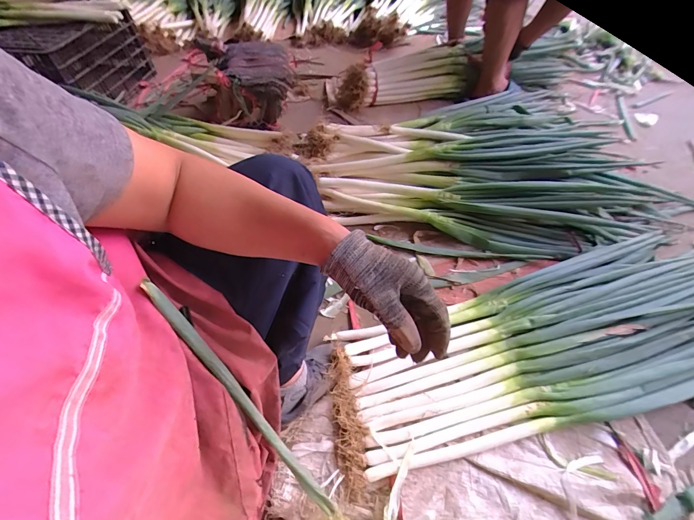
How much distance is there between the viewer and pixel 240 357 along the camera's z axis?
402 millimetres

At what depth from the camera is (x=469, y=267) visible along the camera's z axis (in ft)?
2.765

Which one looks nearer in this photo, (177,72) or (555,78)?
(555,78)

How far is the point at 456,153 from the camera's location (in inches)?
36.17

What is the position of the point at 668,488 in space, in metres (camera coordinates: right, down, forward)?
(0.529, 0.375, 0.557)

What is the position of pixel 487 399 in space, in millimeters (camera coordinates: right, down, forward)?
(265, 264, 640)

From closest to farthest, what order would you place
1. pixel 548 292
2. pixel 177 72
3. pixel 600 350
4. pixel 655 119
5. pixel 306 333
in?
pixel 306 333, pixel 600 350, pixel 548 292, pixel 655 119, pixel 177 72

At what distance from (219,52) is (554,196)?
120.1 centimetres

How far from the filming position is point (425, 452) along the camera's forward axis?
59.1cm

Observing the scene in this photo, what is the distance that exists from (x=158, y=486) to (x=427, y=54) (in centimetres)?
138.3

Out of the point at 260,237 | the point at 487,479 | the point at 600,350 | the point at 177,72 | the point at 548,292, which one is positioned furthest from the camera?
the point at 177,72

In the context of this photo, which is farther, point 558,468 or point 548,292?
point 548,292

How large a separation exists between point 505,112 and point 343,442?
3.256 feet

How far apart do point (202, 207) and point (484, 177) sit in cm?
77.9

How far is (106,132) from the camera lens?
26.5cm

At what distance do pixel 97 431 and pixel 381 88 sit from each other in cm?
132.3

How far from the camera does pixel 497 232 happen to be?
2.831ft

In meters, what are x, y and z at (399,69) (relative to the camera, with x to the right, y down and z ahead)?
(0.186, -0.674, 1.199)

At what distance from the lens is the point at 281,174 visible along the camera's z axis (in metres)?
0.412

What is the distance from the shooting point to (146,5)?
172.9cm

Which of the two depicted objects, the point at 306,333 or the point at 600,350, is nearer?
the point at 306,333

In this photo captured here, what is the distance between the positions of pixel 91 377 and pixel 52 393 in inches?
0.94

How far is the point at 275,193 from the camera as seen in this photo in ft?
1.136
